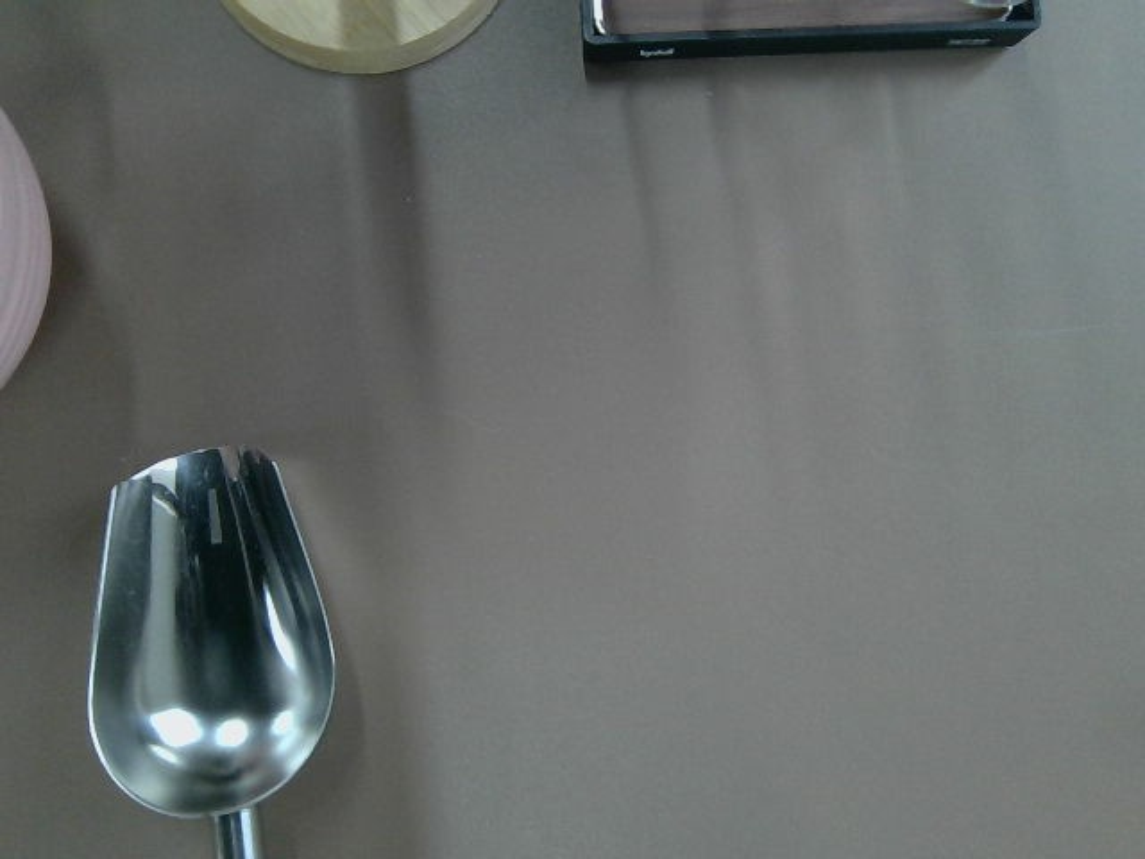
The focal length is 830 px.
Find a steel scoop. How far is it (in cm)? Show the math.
Position in the image: (212, 654)
Edges: (199, 814), (233, 447)
Size in the image = √((233 − 199)² + (814 − 447)²) = 369 px
Physical size ≈ 14.7 cm
Depth = focal length × physical size ÷ size in the image = 830 × 14.7 ÷ 369 = 33.1 cm
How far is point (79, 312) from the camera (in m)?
0.369
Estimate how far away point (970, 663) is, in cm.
38.0
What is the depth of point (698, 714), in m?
0.373
